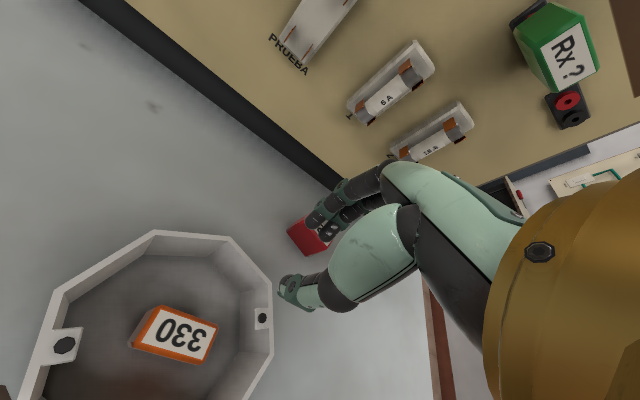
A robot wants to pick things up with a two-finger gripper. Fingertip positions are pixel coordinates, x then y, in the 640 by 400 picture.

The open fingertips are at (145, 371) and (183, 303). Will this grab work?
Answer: Yes

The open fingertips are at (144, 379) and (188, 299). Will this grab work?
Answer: Yes

